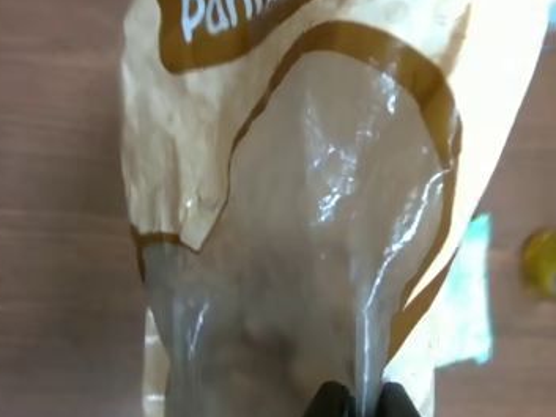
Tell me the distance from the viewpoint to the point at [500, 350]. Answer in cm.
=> ~43.1 cm.
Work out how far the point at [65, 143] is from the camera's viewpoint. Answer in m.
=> ~0.398 m.
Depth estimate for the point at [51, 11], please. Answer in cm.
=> ~39.9 cm.
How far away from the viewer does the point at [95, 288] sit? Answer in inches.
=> ~15.7 in.
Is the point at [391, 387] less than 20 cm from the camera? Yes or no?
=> Yes.
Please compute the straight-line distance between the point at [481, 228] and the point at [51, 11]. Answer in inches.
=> ~14.4 in.
